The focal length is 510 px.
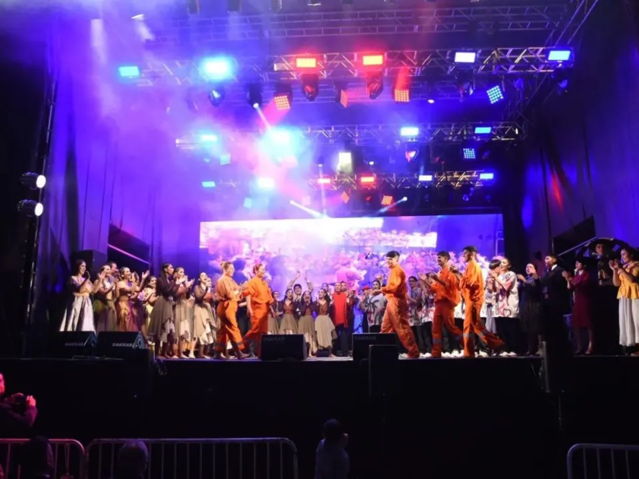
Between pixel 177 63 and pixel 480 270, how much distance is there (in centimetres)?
883

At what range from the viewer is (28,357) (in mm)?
8519

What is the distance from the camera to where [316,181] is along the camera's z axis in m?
18.0

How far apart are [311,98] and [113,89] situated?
16.2ft

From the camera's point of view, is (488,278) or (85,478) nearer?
(85,478)

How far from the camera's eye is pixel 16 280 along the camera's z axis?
347 inches

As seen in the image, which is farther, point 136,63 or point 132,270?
point 132,270

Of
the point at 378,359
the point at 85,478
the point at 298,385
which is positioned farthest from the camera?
the point at 298,385

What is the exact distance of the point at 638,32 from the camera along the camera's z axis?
9027 millimetres

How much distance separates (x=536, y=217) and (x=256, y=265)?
9596mm

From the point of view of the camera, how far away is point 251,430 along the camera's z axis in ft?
21.9

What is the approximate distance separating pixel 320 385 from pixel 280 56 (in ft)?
27.5

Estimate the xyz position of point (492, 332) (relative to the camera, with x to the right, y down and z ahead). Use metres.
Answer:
(3.48, 1.87, 10.15)

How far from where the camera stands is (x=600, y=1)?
10.6 meters

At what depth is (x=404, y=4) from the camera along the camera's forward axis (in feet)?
35.6

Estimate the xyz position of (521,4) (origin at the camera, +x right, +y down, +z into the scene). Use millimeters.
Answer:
(4330, -5044, 10840)

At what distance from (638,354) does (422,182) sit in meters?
10.9

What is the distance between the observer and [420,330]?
12.2m

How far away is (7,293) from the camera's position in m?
8.77

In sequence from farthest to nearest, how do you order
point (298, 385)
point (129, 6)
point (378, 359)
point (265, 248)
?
1. point (265, 248)
2. point (129, 6)
3. point (298, 385)
4. point (378, 359)

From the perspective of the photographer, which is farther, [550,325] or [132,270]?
[132,270]

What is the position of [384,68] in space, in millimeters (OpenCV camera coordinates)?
(1567, -4106, 12124)

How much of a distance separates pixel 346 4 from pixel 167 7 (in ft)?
12.8
